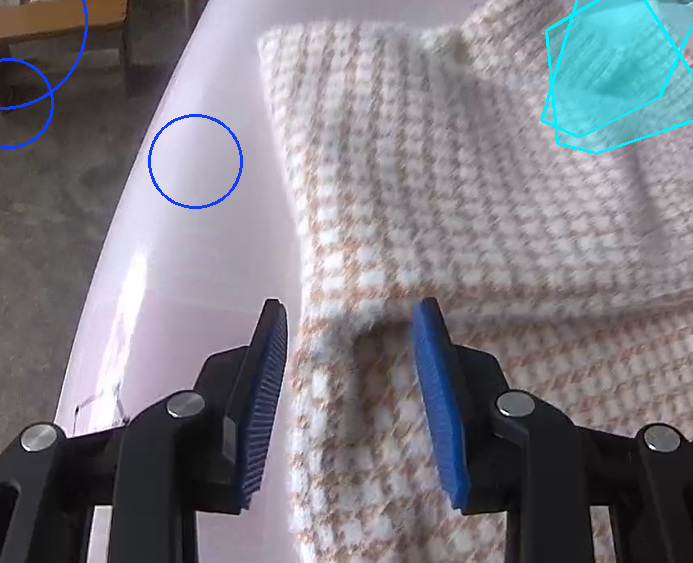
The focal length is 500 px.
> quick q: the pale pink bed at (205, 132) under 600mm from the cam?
yes
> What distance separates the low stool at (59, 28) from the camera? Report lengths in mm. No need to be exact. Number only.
694
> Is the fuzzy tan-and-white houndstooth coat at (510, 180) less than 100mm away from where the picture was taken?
no
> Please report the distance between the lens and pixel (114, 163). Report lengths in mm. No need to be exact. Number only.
805
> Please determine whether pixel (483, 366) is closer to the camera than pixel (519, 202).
yes
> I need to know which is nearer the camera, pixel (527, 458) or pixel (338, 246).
pixel (527, 458)
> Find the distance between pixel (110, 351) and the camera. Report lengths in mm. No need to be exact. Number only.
188
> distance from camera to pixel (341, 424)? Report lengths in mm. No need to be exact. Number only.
174
